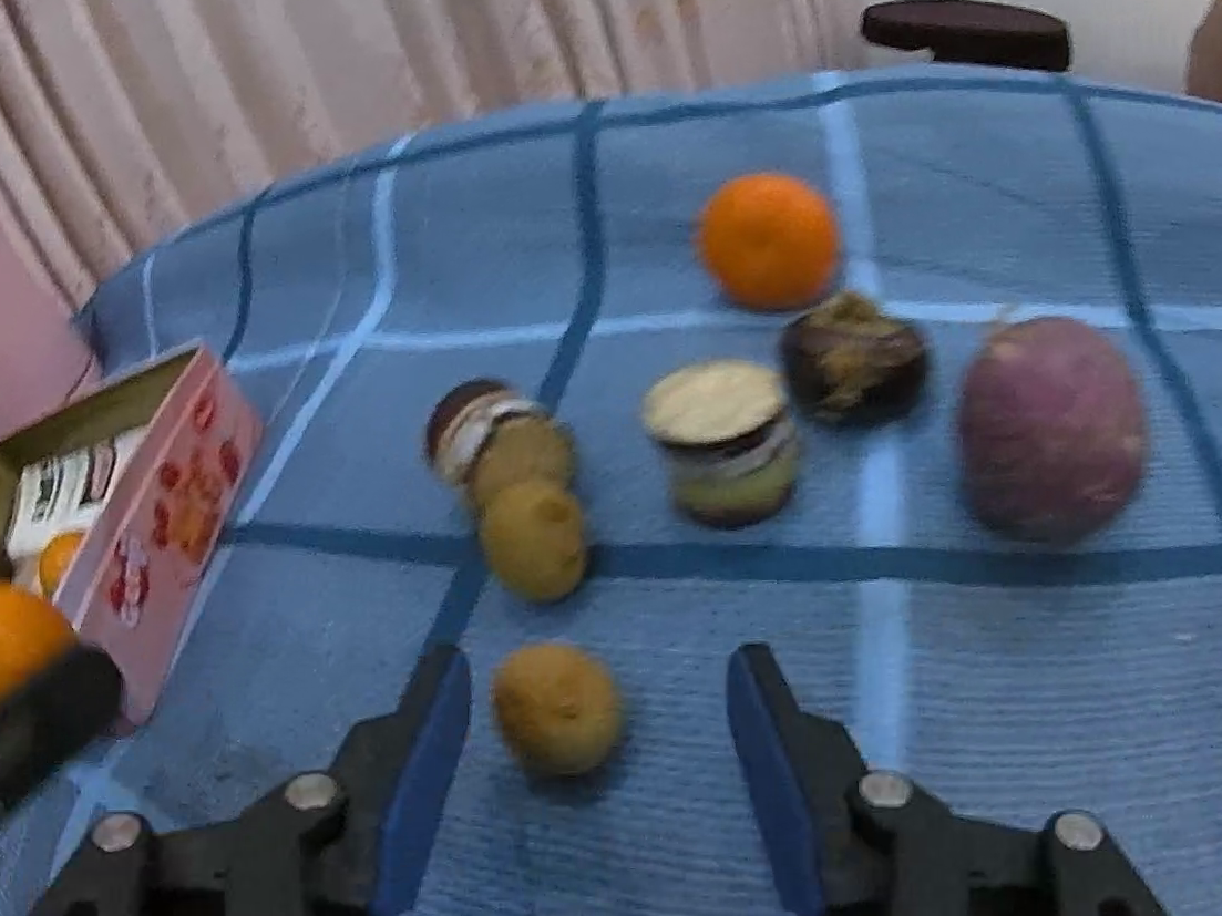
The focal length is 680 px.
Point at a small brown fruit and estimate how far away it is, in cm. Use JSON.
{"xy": [558, 709], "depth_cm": 12.4}
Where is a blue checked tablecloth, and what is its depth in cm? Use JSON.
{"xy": [1057, 731], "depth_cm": 10.7}
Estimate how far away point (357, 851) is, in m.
0.069
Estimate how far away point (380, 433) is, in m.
0.238
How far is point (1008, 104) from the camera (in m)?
0.194
